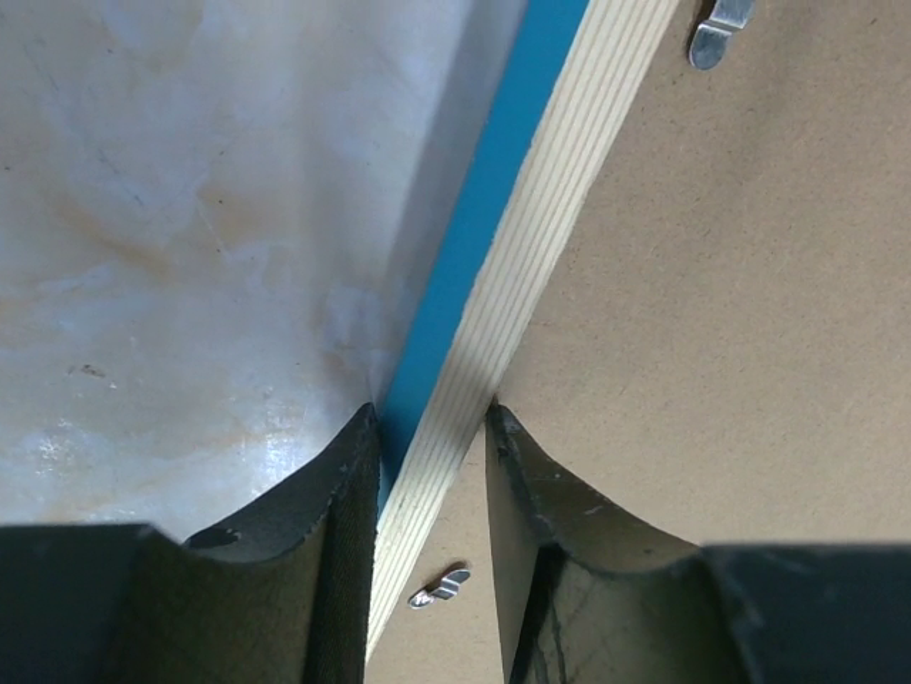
Measure the sideways offset of the small metal clip at (444, 587) from the jaws.
Right by 0.3cm

